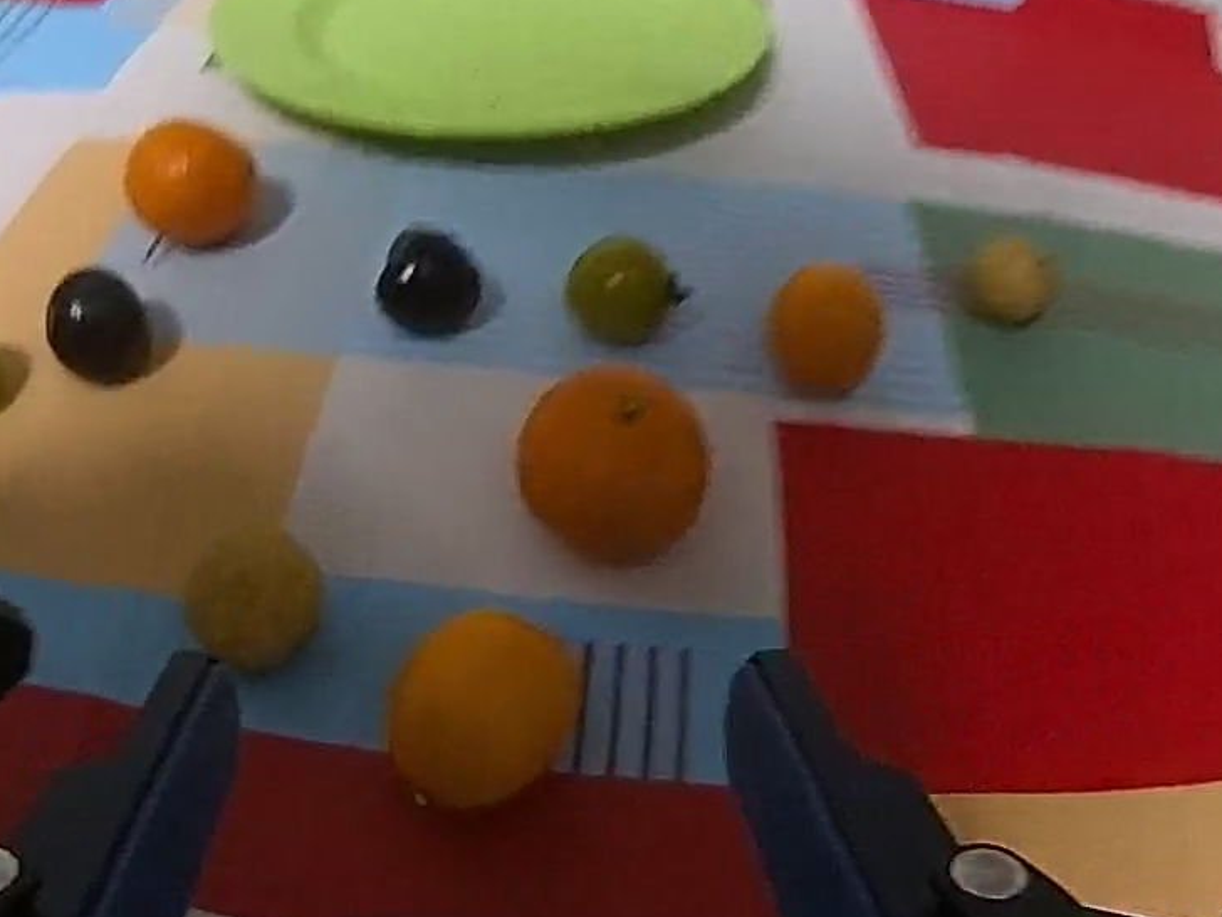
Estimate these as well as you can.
1. Would the large orange at (611,459) be too wide to fit between fingers spread 0.1 m apart? (Y/N)
N.
2. From what you can see on screen, is the large orange at (611,459) up or down from the small yellow fruit at (257,597)?
up
3. If you use the large orange at (611,459) as a reference, is the small yellow fruit at (257,597) on the left or the right in the photo?
left
